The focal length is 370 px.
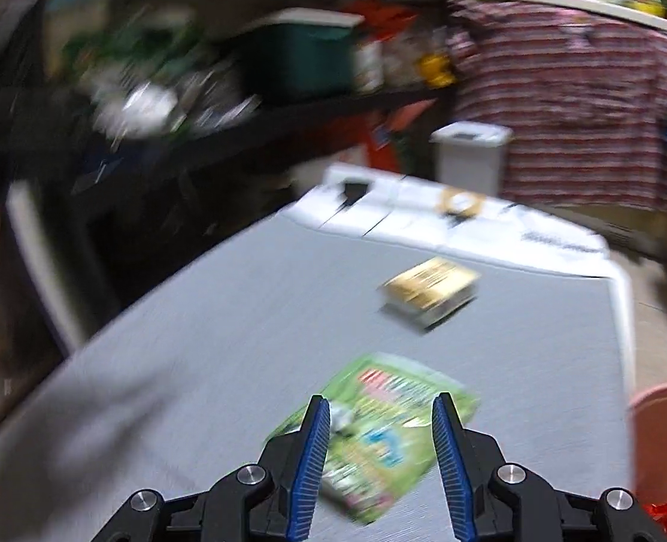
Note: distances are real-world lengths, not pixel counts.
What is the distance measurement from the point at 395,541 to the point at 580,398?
0.163m

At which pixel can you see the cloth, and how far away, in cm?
(201, 344), 31.0 cm

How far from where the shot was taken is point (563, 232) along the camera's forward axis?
415 mm

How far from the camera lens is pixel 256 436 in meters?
0.226

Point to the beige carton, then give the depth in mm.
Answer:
[431, 290], 304 mm

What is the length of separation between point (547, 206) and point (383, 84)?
2.244ft

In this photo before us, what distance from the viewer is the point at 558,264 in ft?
1.180

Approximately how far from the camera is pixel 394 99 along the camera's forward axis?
2.620ft

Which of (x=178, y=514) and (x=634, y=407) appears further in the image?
(x=634, y=407)

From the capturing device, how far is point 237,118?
507 millimetres

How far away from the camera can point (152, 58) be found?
401mm

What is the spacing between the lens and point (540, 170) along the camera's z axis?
3.381 ft

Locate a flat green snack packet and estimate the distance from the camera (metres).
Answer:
(387,440), 0.202 metres

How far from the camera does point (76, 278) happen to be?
32.6cm

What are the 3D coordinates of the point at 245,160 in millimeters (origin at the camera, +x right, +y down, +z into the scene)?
(-180, -223, 706)

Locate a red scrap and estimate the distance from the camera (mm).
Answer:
(665, 515), 223 mm

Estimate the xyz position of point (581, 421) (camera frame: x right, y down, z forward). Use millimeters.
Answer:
(164, 97, 189)

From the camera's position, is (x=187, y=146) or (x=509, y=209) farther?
(x=509, y=209)

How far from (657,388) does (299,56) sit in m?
0.682

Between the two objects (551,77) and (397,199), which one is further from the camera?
(551,77)

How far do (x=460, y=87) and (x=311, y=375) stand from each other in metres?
1.133
